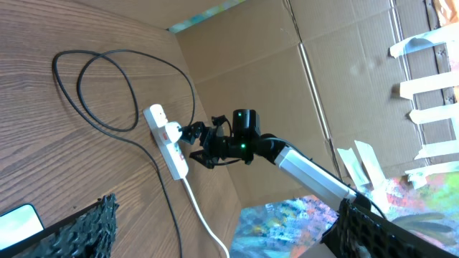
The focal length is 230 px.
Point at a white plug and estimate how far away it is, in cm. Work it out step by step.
Location: (166, 133)
Opposite edges: (154, 105), (186, 173)
Size in the image = √((186 - 154)² + (173 - 105)²) = 75 px
Real size ≈ 20.2 cm
Depth = focal length · real size / size in the image = 230 · 20.2 / 75 = 61.9 cm
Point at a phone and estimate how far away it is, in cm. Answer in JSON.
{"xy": [21, 225], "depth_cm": 27.9}
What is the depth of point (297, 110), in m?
0.897
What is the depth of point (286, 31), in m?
0.838
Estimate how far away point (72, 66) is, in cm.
42.4
